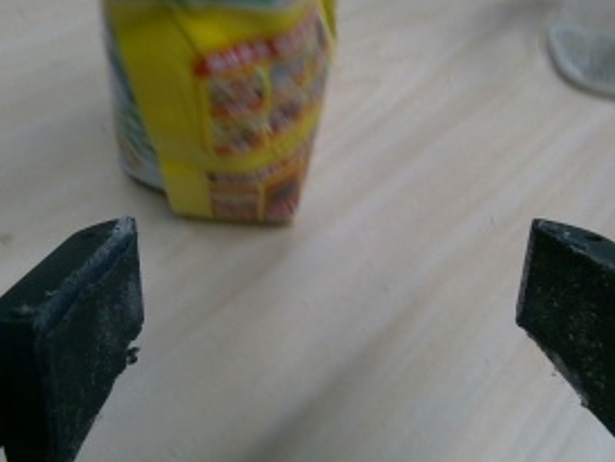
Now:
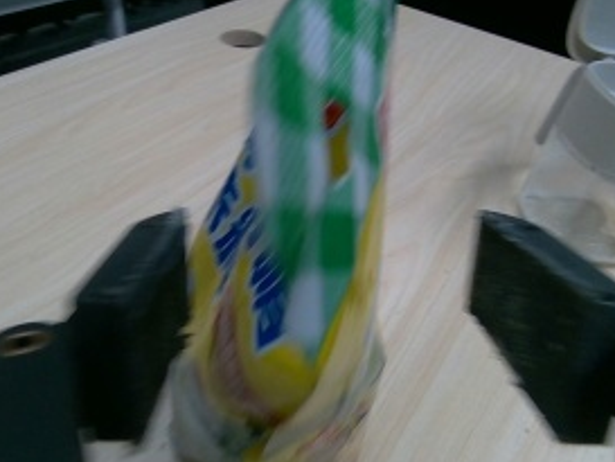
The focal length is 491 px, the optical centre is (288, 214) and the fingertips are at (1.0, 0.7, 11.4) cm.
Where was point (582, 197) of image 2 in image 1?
out of view
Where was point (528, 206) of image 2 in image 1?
[559, 40]
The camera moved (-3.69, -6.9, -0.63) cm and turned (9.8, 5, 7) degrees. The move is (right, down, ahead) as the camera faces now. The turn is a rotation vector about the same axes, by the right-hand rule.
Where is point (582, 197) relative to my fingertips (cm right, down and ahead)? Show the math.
In image 1: out of view, so can't triangulate
Depth by eye ~ 28.6 cm
Right of the camera ~ 17.3 cm
Down from the camera ~ -1.0 cm
Offset = (right, down, depth) - fingertips = (17.3, -1.0, 28.6) - (1.0, 0.7, 11.4) = (16.3, -1.7, 17.2) cm
Between the fingers? no
